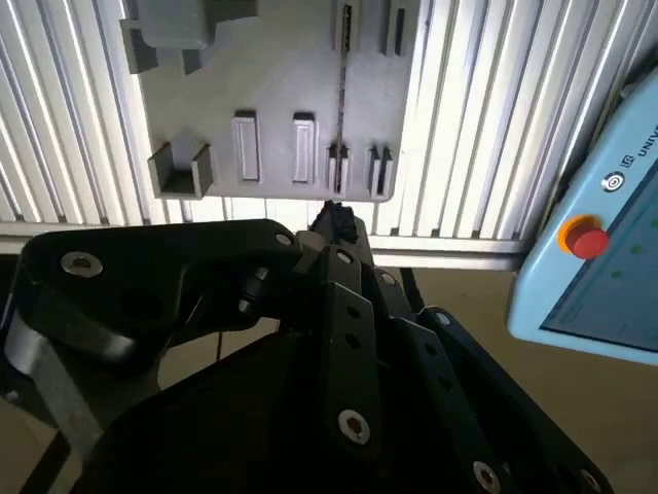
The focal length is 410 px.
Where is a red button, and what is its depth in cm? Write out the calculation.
Position in the image: (586, 239)
Opposite edges: (571, 229), (602, 253)
Span in the image = sqrt((602 - 571)^2 + (253 - 229)^2) = 39 px
Real span ≈ 3.2 cm
Distance = focal length * real span / span in the image = 410 * 3.2 / 39 = 33.6 cm
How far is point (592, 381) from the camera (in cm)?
160.7
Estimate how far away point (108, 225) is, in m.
0.39
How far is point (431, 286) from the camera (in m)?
1.39
